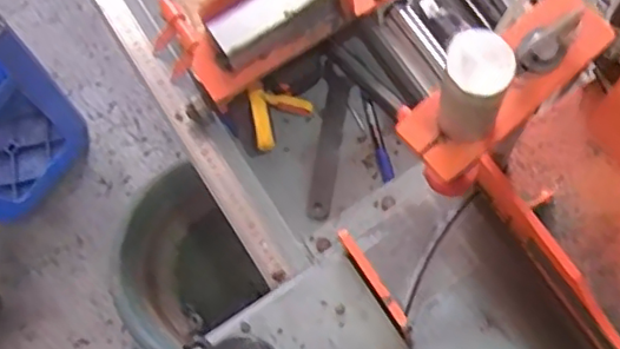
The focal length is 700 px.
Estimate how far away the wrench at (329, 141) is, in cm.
81.3
